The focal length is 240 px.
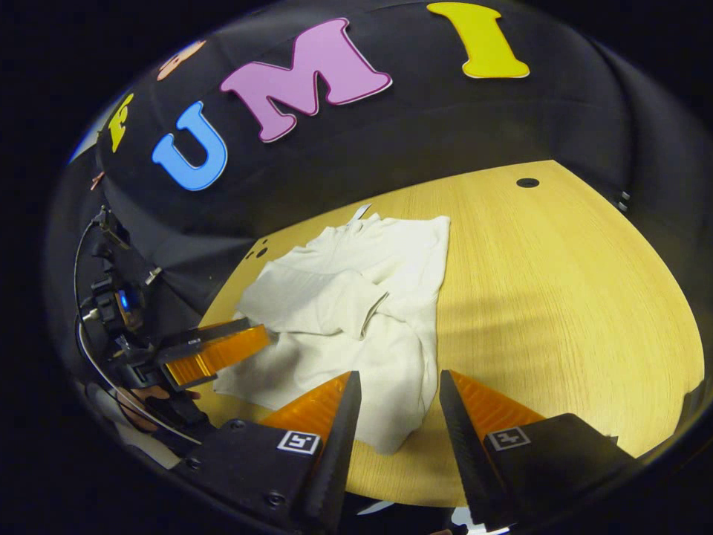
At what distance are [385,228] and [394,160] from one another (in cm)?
24.2

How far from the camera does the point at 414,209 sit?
550 mm

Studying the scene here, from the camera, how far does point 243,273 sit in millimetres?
815

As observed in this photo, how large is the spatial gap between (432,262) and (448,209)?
0.203m

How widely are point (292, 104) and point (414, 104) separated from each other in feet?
0.953

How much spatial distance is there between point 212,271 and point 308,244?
0.647 meters

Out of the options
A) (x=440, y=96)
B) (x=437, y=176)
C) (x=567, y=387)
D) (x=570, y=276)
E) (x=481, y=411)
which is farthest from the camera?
(x=437, y=176)

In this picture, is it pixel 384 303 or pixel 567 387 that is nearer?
pixel 567 387

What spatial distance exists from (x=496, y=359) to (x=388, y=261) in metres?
0.240

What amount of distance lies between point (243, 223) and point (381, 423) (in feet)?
2.936

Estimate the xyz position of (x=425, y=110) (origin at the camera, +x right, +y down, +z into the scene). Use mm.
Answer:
(139, -412, 420)

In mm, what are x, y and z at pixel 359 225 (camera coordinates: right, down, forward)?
(7, -118, 587)

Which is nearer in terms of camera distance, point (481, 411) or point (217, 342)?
point (481, 411)

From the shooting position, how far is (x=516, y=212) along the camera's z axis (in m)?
0.366

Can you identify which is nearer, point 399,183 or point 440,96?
point 440,96

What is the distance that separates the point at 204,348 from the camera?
207 millimetres

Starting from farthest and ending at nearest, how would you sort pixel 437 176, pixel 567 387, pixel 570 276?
pixel 437 176 > pixel 570 276 > pixel 567 387

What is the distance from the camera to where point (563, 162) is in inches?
16.56

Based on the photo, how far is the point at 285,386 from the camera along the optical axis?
11.83 inches

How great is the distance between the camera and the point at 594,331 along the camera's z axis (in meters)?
0.153

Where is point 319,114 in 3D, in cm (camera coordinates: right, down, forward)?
(-10.8, -41.7, 46.6)

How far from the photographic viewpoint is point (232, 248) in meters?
1.004

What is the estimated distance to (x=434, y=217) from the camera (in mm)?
481
